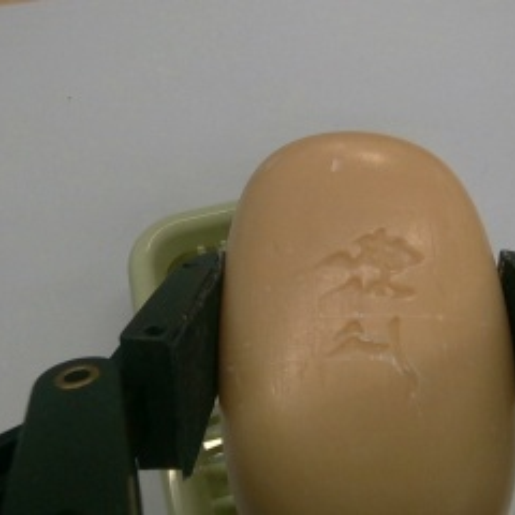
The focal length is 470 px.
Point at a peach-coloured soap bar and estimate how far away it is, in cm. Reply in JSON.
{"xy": [368, 374], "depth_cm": 7.3}
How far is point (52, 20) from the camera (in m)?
0.262
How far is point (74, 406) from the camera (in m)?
0.060
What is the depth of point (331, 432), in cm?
7.0
